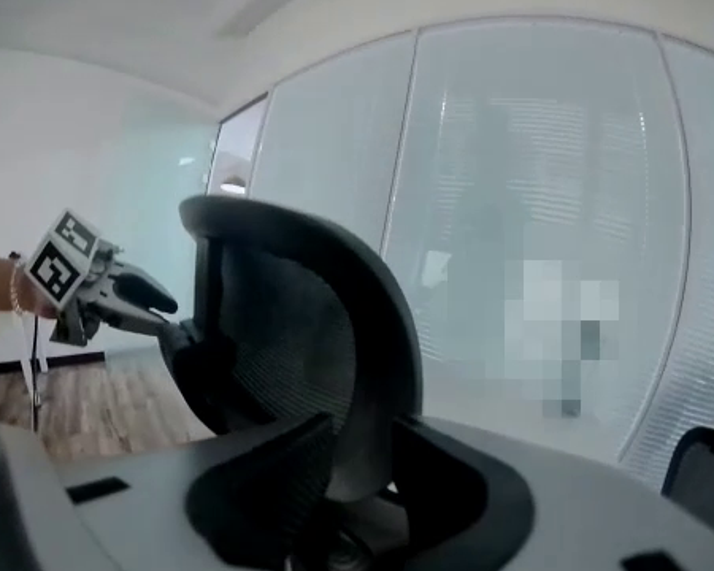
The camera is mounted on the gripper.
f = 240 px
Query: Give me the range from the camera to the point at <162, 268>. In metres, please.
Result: 1.985m
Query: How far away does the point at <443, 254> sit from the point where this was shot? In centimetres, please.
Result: 81.0cm
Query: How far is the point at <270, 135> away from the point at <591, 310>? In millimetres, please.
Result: 1966mm
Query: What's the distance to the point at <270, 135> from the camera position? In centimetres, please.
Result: 150.0cm
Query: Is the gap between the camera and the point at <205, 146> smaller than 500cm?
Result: Yep
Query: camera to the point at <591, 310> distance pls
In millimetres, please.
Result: 523mm
